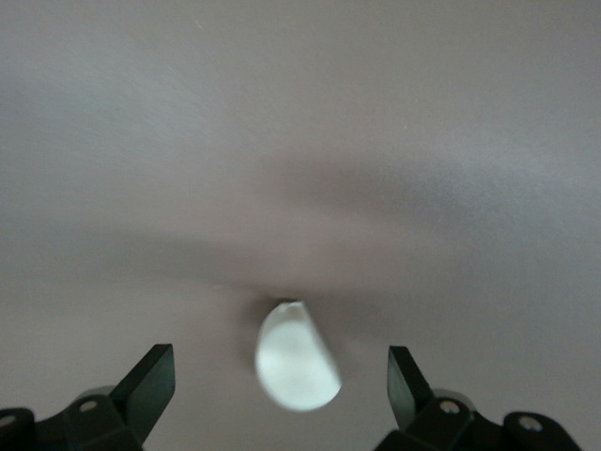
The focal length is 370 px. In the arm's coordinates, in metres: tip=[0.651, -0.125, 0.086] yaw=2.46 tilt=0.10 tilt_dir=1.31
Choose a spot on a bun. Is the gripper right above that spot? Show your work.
Bun: at (297, 357)
Where the gripper would land: (282, 302)
Gap right in the picture ≈ 0.008 m
Gap up in the picture ≈ -0.027 m
Picture right, in the arm's axes = (cos(yaw), sin(yaw)) = (cos(2.46), sin(2.46)) = (-0.777, 0.630)
Picture up, in the arm's axes = (-sin(yaw), cos(yaw)) = (-0.630, -0.777)
Move = gap right × picture right + gap up × picture up = 0.008 × (-0.777, 0.630) + (-0.027) × (-0.630, -0.777) = (0.011, 0.026) m
Goal = tip + move = (0.651, -0.125) + (0.011, 0.026) = (0.662, -0.099) m
Distance to move = √(0.011² + 0.026²) = 0.028 m
Lined up (within 0.02 m)? 0.028 ≥ 0.02, so no
